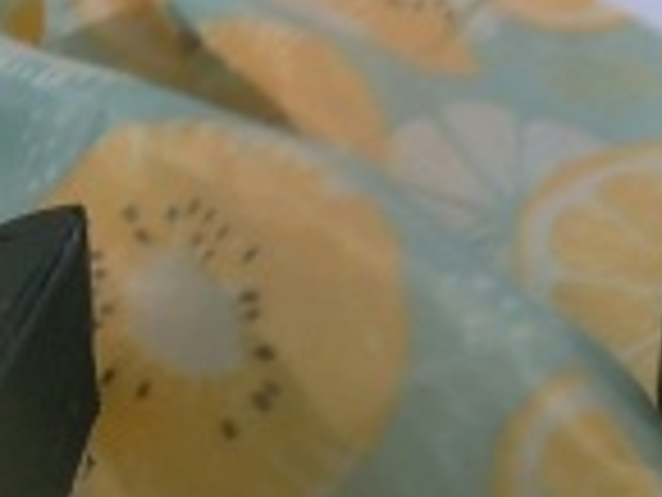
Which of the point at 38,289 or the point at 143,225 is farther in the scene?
the point at 143,225

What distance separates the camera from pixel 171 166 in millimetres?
105

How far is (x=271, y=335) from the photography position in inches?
3.94

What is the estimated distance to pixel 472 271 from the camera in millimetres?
98

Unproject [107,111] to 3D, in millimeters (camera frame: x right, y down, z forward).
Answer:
(-23, -14, 101)

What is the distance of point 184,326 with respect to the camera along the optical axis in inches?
3.94

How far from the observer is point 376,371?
0.097 m

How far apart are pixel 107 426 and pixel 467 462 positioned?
0.034 meters

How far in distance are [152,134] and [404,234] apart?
0.028 m

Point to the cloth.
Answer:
(239, 52)

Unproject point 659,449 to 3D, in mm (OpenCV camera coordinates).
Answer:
(26, 16, 79)

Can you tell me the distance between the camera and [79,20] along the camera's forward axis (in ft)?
0.472

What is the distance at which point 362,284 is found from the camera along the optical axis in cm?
9.9

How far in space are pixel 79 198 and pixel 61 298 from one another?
2.2 centimetres

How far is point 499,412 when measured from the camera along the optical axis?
0.092 meters
